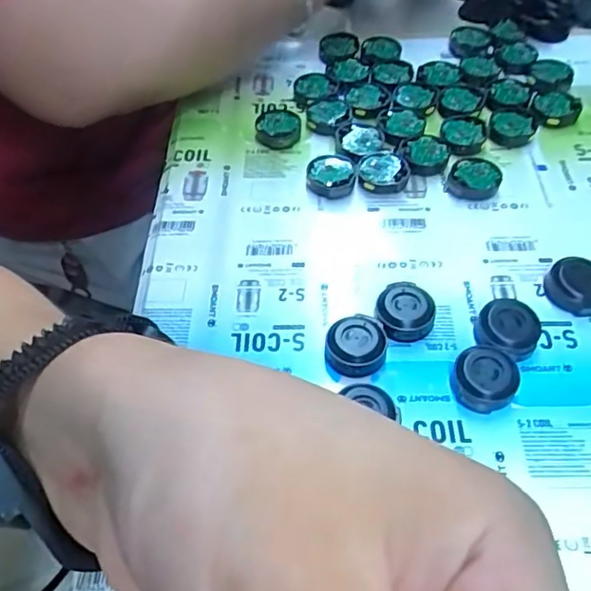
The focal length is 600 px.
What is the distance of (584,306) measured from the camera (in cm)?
30.0

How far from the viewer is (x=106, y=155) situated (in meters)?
0.566

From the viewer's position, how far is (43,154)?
508mm

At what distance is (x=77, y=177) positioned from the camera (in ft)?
1.856

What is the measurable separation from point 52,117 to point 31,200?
0.632 feet

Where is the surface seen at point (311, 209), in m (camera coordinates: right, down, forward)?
(0.009, -0.052, 0.360)

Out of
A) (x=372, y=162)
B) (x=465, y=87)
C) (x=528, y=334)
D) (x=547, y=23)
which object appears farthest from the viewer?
(x=547, y=23)

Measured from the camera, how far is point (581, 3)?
47.3 cm

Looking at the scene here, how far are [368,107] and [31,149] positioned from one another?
11.23 inches

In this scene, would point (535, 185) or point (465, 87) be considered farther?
point (465, 87)

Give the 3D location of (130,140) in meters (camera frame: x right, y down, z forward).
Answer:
(-0.159, -0.150, 0.575)

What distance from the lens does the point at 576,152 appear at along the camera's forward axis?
38.0 centimetres

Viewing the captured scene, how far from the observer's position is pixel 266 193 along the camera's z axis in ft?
1.205

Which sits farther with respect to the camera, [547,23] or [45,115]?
[547,23]

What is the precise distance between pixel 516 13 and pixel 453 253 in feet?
0.803

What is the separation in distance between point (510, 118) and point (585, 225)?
92 millimetres

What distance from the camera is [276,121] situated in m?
0.391

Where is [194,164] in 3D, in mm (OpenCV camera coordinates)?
(-66, -85, 387)

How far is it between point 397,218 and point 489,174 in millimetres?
63

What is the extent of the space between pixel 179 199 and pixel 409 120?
6.23 inches

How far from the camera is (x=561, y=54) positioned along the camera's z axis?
1.455ft

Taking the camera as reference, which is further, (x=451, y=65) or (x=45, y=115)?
(x=451, y=65)

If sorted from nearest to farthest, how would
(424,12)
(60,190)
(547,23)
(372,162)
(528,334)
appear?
(528,334) → (372,162) → (547,23) → (424,12) → (60,190)
